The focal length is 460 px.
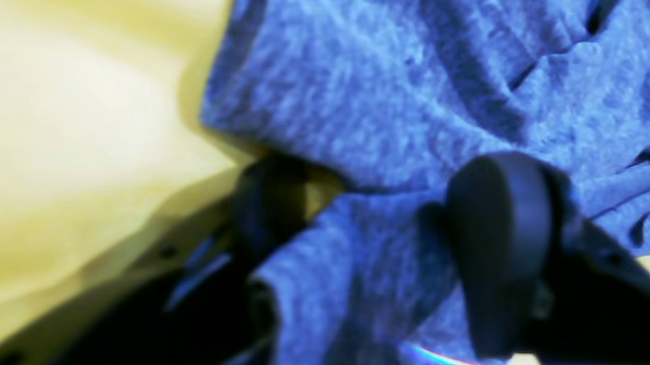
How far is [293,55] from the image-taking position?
11.1 cm

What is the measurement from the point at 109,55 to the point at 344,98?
47 mm

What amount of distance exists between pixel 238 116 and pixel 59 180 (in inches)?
1.40

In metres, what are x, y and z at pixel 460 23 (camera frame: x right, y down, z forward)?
(0.042, -0.048, 0.139)

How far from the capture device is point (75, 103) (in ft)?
0.297

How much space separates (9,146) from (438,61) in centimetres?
10.9

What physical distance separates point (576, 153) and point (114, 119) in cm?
16.0

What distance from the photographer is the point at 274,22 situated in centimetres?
10.9

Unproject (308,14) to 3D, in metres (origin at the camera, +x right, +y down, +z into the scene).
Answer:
(-0.003, -0.039, 0.113)

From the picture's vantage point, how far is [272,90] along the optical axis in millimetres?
109

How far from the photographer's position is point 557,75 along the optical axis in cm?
16.6

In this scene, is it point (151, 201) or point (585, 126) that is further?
point (585, 126)

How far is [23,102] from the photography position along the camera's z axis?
8.7cm

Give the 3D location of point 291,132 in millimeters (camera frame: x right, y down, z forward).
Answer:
(-7, -11, 110)

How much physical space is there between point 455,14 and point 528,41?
0.143ft

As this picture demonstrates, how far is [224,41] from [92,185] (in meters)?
0.040

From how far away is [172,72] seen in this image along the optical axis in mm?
100

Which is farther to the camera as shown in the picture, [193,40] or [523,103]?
[523,103]

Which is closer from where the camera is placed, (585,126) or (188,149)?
(188,149)

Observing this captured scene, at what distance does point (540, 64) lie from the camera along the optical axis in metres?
0.166

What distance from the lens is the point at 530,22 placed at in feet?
0.533
